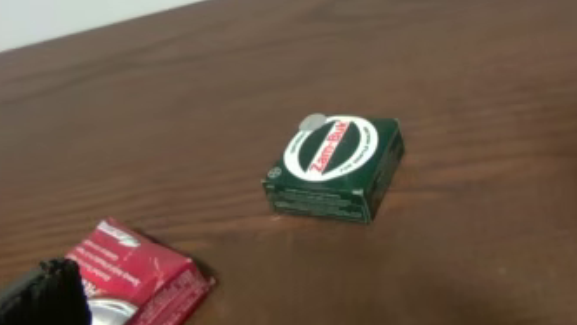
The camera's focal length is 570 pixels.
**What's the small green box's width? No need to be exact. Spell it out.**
Seven centimetres.

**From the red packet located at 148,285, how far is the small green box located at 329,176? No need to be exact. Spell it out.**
Eleven centimetres.

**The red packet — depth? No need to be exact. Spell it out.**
Twenty-seven centimetres.

